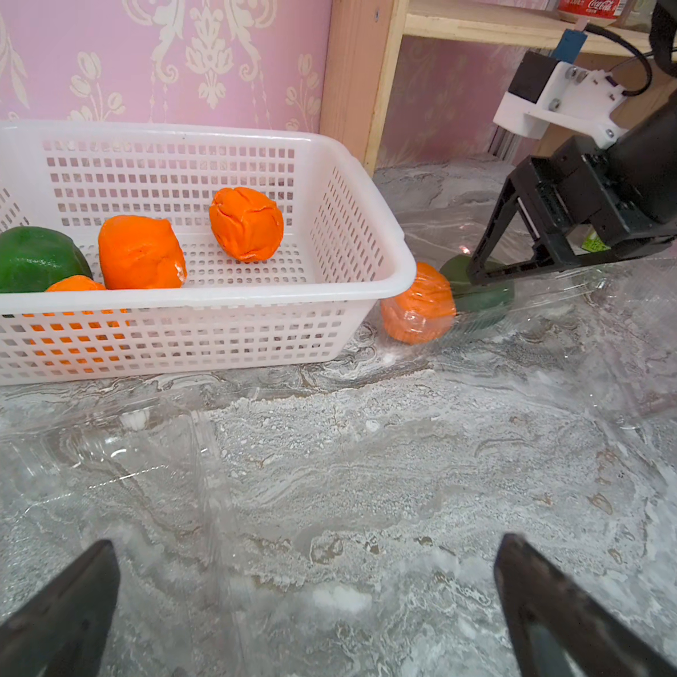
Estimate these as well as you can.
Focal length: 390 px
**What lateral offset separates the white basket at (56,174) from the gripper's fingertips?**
left 252 millimetres

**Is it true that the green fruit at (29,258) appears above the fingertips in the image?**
yes

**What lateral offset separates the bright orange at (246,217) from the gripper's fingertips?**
left 62 millimetres

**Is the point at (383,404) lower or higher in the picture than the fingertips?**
higher

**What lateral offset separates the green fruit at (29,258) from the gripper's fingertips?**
left 209 millimetres

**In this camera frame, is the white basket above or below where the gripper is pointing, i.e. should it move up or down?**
up

